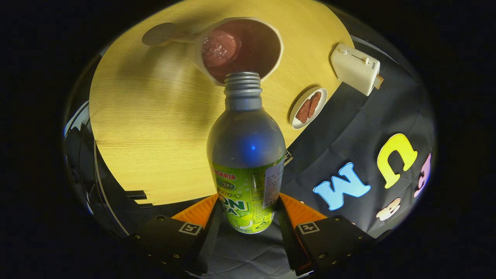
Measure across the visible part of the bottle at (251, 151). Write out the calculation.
True size ≈ 5.7 cm
Endpoints: (209, 162), (285, 143)
Size in pixels = √((285 − 209)² + (162 − 143)²) = 78 px
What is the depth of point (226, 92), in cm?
8.1
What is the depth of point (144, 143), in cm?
19.6
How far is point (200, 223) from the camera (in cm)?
7.7
